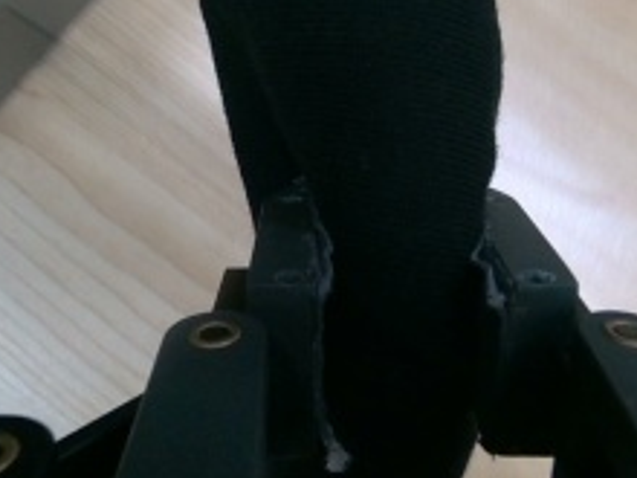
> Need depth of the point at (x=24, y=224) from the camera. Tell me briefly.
Roughly 21.5 cm.
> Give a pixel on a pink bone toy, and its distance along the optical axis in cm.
I can't spot any pink bone toy.
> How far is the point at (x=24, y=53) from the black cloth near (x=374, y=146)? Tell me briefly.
About 15.5 cm.
